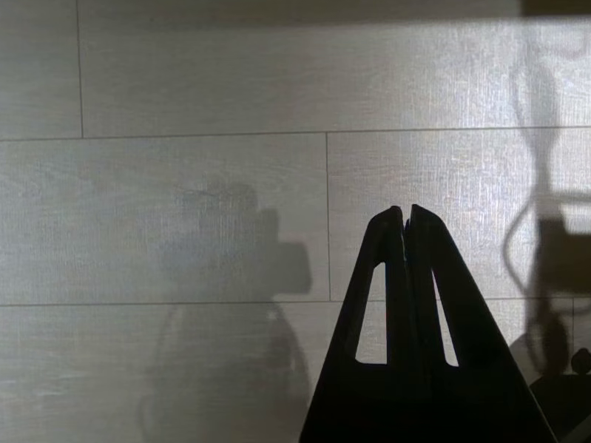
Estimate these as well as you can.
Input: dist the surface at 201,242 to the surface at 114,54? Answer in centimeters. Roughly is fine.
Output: About 24 cm, straight-line.
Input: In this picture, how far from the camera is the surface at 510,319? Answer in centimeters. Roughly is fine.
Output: I'd estimate 53 cm.
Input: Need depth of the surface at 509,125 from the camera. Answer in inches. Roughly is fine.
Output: Roughly 21 in from the viewpoint.
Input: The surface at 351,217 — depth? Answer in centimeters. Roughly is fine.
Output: Maybe 55 cm.
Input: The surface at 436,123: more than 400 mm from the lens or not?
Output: Yes
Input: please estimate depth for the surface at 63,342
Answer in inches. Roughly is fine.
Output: Approximately 24 in.
